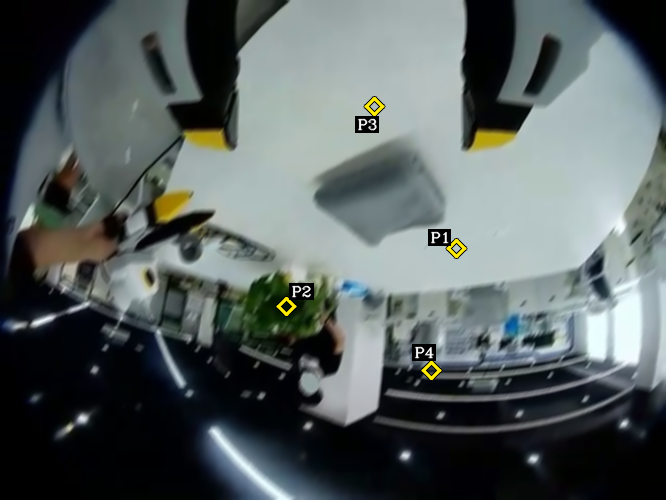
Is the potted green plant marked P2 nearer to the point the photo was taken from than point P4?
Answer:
yes
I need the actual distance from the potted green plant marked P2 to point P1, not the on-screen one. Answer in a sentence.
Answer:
The distance separating the potted green plant marked P2 and point P1 is roughly 60.7 cm.
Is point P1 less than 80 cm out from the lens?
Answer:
yes
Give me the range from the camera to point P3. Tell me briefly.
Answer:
Point P3 is at a depth of 23.0 cm.
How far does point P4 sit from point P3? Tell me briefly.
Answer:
From point P3 to point P4 it is 666.2 cm.
